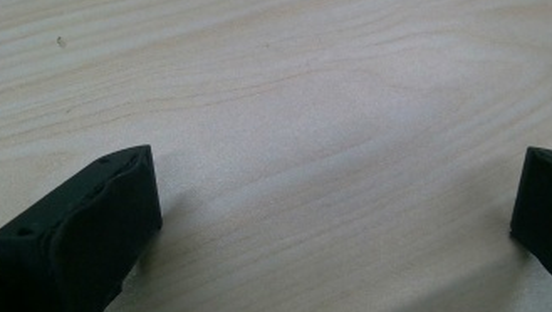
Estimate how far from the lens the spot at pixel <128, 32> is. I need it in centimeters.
The camera is 12.8 cm from the spot at pixel <128, 32>.
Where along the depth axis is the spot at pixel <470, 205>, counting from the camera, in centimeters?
The depth is 9.5 cm.
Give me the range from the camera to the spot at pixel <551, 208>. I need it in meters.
About 0.070 m from the camera.
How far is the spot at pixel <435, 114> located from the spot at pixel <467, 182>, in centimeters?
Best guess: 2.2 cm.
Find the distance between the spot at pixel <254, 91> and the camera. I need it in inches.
That's 4.5 in.
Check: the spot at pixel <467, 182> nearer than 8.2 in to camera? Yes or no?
Yes.
